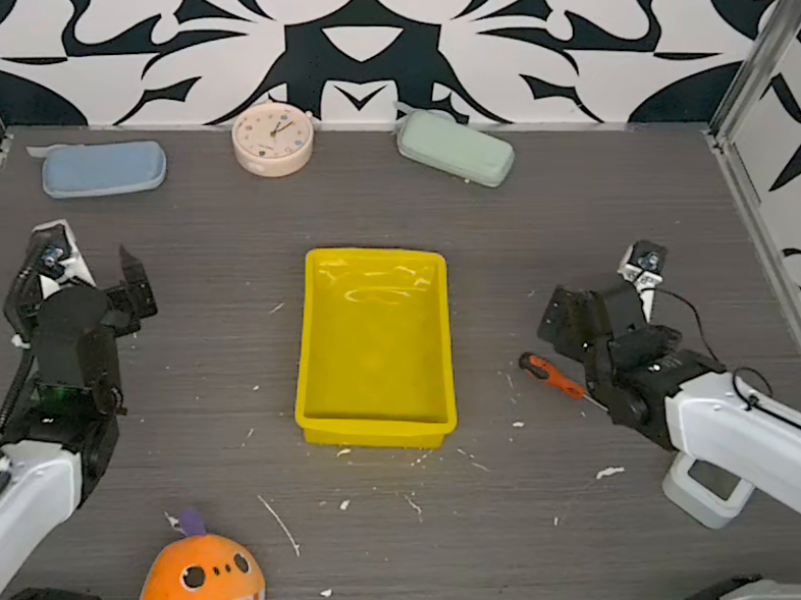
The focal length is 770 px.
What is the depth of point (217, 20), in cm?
112.0
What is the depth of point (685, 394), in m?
0.61
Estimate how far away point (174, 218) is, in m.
1.14
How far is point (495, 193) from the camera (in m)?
1.17
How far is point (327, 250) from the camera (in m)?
0.98
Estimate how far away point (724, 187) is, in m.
1.19
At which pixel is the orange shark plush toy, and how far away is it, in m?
(201, 598), 0.715 m
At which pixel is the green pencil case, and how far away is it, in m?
(435, 139), 1.195 m
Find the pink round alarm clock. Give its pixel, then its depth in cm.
(272, 142), 118.3 cm
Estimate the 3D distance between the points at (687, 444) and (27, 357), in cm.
54.2
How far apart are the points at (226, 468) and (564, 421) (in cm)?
40.4
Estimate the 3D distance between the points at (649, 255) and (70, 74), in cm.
87.4
